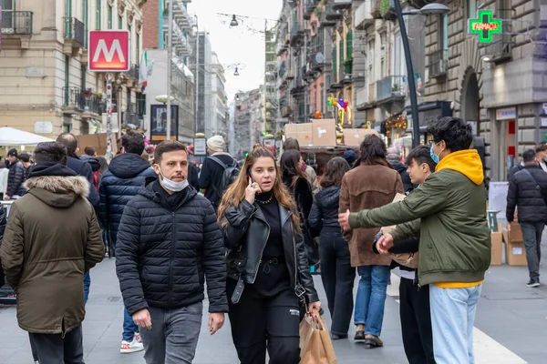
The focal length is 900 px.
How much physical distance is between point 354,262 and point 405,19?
98.8 ft

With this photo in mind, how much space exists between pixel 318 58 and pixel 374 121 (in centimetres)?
1839

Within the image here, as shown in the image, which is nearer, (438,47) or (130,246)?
(130,246)

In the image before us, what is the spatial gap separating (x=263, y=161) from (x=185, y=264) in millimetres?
965

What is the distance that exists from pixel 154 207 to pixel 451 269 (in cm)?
179

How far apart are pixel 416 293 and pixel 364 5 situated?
3995 centimetres

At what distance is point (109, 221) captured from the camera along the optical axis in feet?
26.8

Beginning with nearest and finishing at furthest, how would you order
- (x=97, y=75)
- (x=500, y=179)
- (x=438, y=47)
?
(x=500, y=179) < (x=438, y=47) < (x=97, y=75)

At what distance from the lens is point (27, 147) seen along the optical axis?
31.7 meters

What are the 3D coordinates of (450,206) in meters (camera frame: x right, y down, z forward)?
(1.05, 0.14, 5.34)

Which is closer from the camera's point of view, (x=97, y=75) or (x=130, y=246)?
(x=130, y=246)

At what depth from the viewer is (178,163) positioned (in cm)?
541

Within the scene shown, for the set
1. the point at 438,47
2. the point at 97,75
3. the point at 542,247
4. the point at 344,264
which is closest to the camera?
the point at 344,264

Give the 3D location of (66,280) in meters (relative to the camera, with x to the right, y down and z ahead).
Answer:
(-1.28, 0.61, 5.57)

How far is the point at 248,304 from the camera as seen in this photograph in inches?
225

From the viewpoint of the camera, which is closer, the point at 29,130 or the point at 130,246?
the point at 130,246

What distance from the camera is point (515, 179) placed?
11.7 metres

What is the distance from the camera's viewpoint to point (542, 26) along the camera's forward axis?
2205 cm

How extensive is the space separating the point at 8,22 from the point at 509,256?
2524cm

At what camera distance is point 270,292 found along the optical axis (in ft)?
18.6

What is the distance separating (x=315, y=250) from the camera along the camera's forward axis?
9.35 meters

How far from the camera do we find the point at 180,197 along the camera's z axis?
17.6ft

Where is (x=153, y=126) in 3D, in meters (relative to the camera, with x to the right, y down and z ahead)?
(-5.82, -2.72, 43.78)
